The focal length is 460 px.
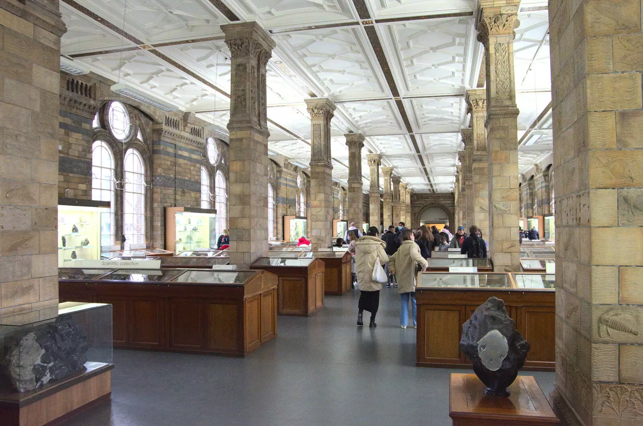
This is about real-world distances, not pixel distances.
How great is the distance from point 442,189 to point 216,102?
37793mm

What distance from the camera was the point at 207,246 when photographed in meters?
15.6

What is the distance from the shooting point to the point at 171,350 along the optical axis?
645 centimetres

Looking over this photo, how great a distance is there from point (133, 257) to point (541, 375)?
964 centimetres

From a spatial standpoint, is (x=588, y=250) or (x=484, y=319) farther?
(x=484, y=319)

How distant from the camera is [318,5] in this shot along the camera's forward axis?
9305 millimetres

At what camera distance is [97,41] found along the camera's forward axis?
1071 centimetres

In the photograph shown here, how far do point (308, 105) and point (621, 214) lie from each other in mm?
13458

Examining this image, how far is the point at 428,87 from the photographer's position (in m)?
14.2

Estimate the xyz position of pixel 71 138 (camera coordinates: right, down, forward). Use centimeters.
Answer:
(-668, -199, 1240)

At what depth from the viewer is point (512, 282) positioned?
5.82 meters

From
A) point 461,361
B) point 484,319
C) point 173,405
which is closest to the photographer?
point 484,319

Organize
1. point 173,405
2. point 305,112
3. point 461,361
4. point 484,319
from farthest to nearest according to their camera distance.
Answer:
point 305,112 > point 461,361 > point 173,405 > point 484,319

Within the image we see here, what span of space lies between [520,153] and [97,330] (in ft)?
86.8

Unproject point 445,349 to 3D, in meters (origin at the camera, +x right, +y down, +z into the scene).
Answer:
(1.53, 1.68, 5.75)

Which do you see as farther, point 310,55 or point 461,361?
point 310,55

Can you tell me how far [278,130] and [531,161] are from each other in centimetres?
1736

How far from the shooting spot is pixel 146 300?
21.7 feet

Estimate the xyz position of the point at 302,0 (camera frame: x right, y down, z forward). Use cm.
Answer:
(-37, -418, 914)

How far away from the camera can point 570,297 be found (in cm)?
273

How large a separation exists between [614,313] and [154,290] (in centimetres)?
574

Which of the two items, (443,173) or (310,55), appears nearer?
(310,55)

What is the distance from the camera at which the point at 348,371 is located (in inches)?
218
